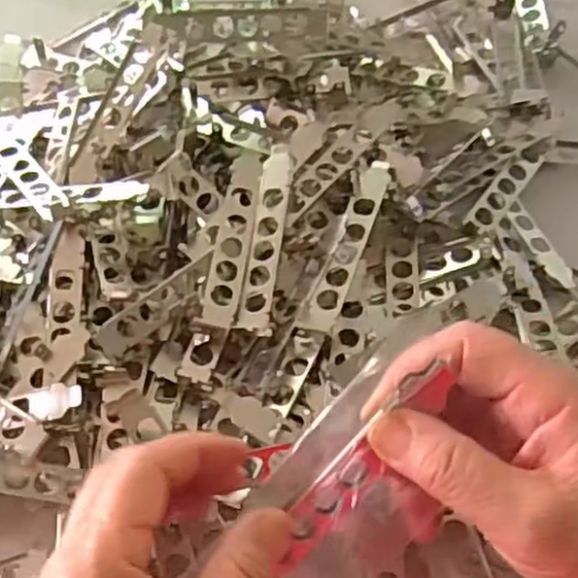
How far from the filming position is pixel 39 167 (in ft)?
1.429

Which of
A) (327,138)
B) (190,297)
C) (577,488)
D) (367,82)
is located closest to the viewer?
(577,488)

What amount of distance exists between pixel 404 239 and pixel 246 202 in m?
0.098

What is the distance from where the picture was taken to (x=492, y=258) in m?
0.438

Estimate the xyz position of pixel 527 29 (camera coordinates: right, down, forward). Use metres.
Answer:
(0.173, -0.187, 0.582)

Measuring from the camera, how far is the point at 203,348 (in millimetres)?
400

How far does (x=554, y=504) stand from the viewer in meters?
0.244

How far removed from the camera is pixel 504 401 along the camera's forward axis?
0.268m

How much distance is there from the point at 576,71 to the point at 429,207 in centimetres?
18.7

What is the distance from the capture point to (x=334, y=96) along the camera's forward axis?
50.1 cm

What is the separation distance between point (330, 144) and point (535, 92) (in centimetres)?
16.4

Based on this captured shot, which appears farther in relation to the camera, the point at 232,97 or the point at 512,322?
the point at 232,97

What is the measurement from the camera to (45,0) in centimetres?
61.1

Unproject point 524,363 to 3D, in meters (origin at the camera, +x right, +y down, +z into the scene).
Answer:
(0.084, 0.028, 0.267)

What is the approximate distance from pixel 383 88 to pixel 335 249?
16.0 centimetres

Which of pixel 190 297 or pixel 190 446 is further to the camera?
pixel 190 297

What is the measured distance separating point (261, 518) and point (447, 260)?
0.752 feet

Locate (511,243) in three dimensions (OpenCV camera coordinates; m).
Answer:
(0.135, -0.026, 0.463)

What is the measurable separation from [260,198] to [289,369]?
0.335 feet

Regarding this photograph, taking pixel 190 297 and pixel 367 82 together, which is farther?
pixel 367 82

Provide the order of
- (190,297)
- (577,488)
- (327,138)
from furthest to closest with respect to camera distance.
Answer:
(327,138) > (190,297) > (577,488)

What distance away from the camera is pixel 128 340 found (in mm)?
386

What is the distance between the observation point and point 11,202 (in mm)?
426
